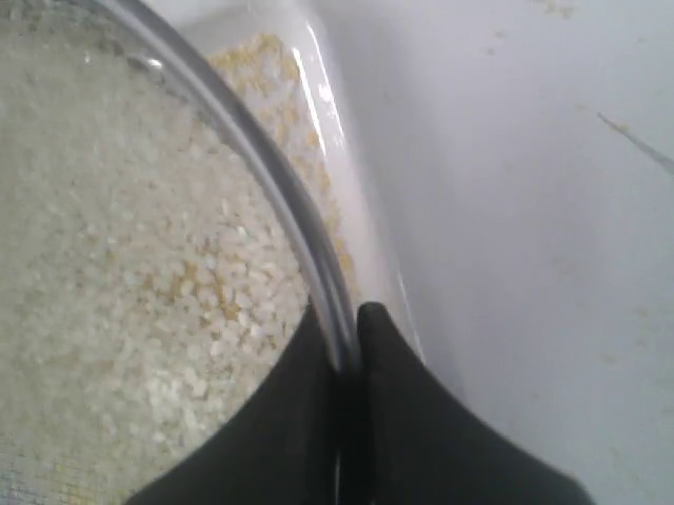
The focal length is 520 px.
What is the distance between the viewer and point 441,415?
0.078m

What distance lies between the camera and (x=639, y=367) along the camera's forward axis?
0.168 m

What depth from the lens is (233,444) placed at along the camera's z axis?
0.239 ft

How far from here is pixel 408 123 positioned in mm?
183

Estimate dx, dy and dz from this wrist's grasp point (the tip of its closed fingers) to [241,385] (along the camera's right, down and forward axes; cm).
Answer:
(-3.0, 1.7, 4.8)

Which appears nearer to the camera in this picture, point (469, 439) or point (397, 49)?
point (469, 439)

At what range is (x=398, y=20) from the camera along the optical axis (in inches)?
7.31

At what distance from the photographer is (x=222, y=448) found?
72 millimetres

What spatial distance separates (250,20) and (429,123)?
3.05 inches

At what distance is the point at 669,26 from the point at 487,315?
0.108 metres

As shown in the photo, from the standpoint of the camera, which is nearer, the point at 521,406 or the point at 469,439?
the point at 469,439

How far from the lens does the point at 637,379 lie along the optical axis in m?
0.168

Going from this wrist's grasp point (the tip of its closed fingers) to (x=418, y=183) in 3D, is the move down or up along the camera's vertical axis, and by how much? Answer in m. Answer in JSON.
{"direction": "up", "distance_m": 0.049}

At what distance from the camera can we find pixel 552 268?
0.172 meters

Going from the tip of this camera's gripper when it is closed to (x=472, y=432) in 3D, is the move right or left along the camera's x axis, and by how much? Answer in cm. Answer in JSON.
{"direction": "right", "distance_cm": 2.0}

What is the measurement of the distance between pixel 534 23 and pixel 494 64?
1.8 centimetres

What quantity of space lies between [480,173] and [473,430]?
0.117 meters

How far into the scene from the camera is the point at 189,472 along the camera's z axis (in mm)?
66

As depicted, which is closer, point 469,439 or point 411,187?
point 469,439

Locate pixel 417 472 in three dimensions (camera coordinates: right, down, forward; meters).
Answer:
(0.010, 0.029, 0.063)

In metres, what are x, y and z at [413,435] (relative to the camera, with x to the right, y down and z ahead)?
(0.011, 0.028, 0.073)

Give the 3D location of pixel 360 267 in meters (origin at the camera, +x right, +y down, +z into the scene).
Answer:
(0.009, 0.013, 0.186)

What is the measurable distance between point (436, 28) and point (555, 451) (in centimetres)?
14.9

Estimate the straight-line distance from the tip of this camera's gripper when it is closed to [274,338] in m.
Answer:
0.050

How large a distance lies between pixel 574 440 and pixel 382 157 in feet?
0.375
